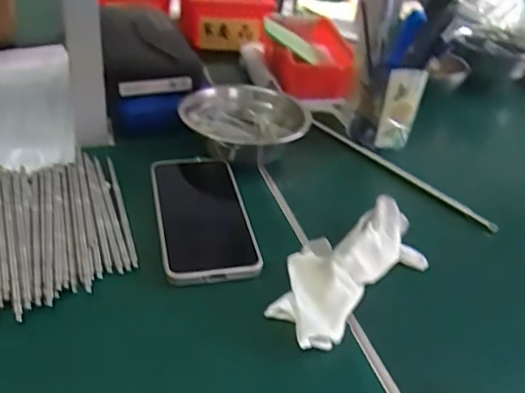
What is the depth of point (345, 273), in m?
0.426
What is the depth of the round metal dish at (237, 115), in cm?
57.2
